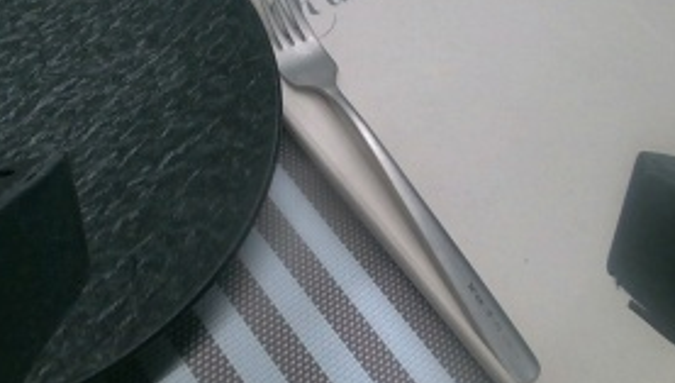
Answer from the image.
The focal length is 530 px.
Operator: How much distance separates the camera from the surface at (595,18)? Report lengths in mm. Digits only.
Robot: 274
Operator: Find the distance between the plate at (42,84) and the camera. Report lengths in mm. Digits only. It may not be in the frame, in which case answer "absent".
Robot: 186
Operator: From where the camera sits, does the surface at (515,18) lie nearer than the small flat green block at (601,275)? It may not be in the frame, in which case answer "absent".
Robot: absent
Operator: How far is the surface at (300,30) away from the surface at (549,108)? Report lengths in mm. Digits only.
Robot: 115
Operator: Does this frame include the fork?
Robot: yes
